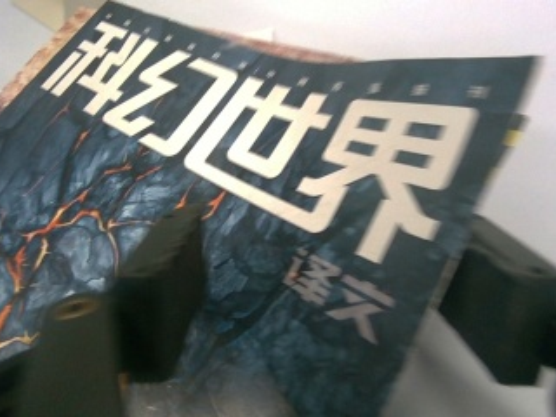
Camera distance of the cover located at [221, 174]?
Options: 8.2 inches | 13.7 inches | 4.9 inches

4.9 inches

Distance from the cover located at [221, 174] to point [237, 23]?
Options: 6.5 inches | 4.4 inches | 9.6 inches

4.4 inches

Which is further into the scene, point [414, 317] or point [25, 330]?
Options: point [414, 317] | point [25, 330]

point [25, 330]

